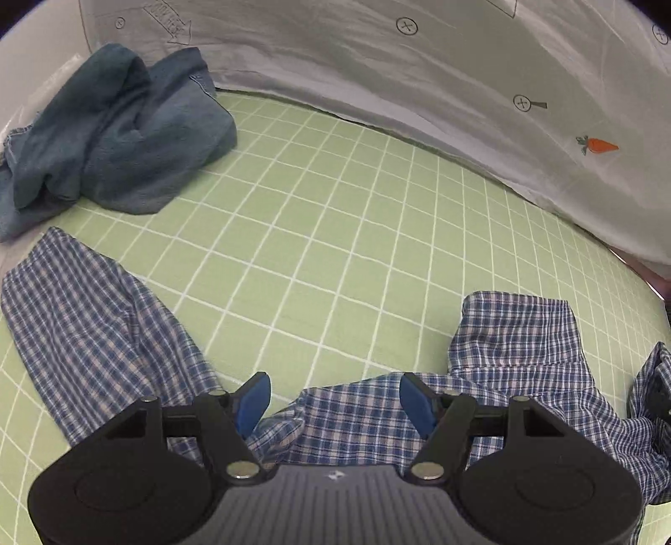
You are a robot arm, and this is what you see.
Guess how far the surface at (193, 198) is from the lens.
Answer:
~27.4 cm
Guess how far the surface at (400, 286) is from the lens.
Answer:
~27.2 cm
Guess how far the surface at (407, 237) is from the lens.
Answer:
~30.3 cm
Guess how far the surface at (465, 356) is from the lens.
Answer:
~22.9 cm
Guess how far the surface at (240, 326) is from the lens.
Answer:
~22.6 cm
